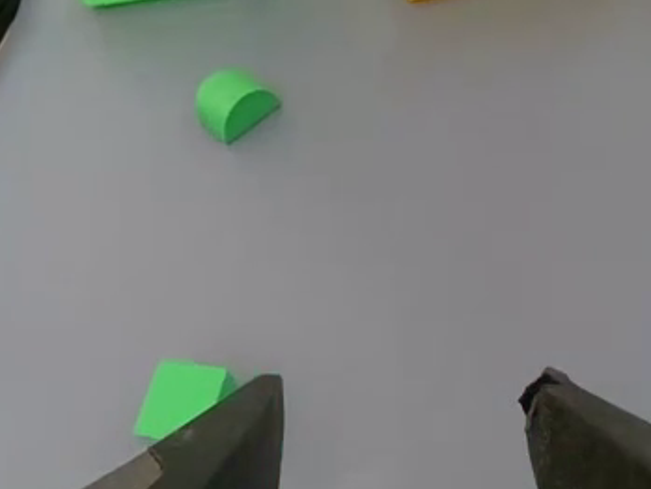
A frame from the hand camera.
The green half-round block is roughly 38 millimetres across.
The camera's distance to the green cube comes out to 219 millimetres.
